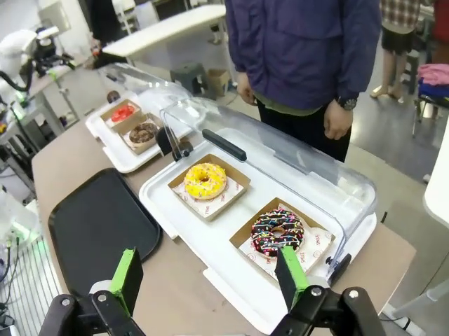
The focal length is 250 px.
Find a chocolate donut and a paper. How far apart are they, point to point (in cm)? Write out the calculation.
Chocolate donut: at (279, 220), depth ~ 43.7 cm
Paper: at (205, 208), depth ~ 52.9 cm
Difference across the image ~ 13.8 cm
Depth difference = 52.9 - 43.7 = 9.2 cm
Distance = sqrt(difference across the image**2 + depth difference**2) = sqrt(13.8**2 + 9.2**2) = 16.6 cm
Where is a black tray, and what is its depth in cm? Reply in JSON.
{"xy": [102, 220], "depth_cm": 57.1}
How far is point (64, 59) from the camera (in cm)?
71.7
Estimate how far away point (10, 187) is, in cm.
193.7
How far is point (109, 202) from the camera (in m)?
0.61
